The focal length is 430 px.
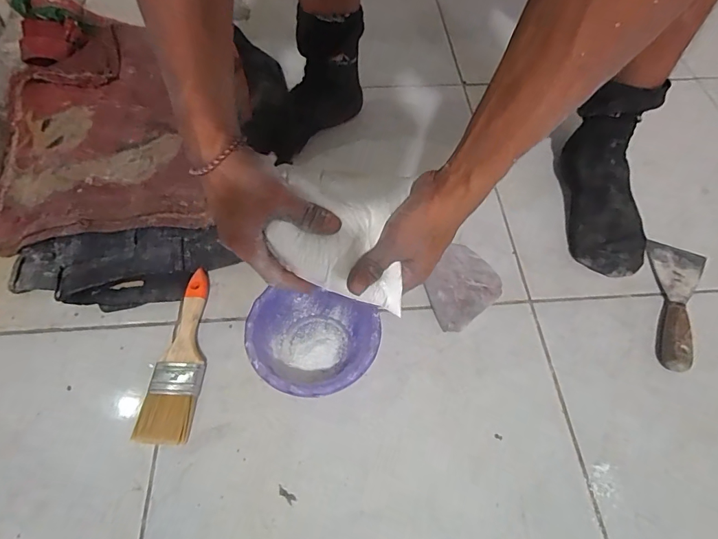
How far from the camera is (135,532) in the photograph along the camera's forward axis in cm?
37.2

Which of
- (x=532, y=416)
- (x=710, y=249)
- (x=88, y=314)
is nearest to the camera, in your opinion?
(x=532, y=416)

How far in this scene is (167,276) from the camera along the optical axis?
48.4 cm

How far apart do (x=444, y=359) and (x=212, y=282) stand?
278 millimetres

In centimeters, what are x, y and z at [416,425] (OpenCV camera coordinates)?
(5.6, 15.4, 42.2)

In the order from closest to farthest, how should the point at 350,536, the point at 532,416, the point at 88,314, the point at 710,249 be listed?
the point at 350,536
the point at 532,416
the point at 88,314
the point at 710,249

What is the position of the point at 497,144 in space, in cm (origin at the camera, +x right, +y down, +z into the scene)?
(9.6, -8.7, 29.6)

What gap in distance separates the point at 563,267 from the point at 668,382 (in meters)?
0.162

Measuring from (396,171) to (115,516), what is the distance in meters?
0.506

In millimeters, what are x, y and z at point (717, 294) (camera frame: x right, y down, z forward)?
(435, 30, 519)

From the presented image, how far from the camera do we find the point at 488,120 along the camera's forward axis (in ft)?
0.978

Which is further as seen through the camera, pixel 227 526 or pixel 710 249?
pixel 710 249

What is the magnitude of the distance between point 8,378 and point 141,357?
0.452ft

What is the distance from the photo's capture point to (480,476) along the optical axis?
0.400 m

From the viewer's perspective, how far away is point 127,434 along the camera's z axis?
414 millimetres

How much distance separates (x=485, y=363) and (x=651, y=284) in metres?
0.236

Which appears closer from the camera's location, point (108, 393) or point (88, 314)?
point (108, 393)

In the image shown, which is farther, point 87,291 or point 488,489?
point 87,291

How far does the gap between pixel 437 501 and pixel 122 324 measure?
0.378 meters

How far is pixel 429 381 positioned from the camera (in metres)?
0.444

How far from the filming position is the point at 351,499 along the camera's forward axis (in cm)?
38.5

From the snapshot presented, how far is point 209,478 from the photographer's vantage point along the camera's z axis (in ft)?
1.301

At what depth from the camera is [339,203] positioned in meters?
0.355
